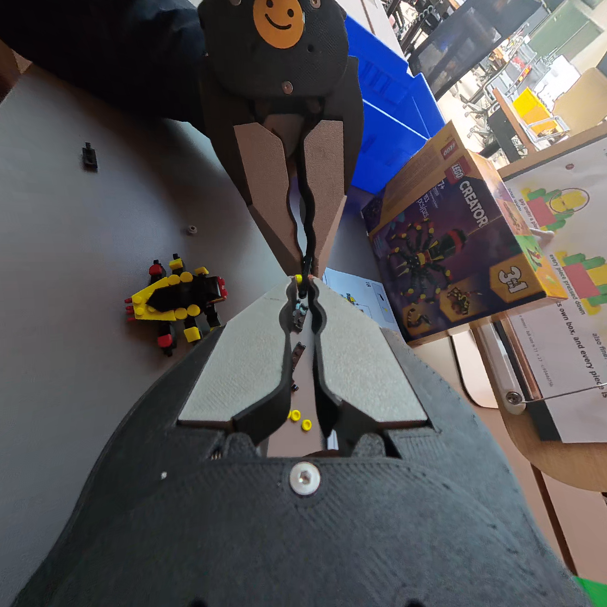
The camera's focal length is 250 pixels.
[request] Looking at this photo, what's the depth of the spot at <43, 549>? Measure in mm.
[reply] 122 mm.
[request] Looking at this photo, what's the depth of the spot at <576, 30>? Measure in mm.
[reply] 4195 mm.
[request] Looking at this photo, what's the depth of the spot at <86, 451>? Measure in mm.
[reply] 141 mm.
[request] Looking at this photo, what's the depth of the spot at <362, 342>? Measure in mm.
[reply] 89 mm.
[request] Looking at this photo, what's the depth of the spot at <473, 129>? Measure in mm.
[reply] 3865 mm.
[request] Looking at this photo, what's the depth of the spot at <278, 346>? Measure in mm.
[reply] 87 mm.
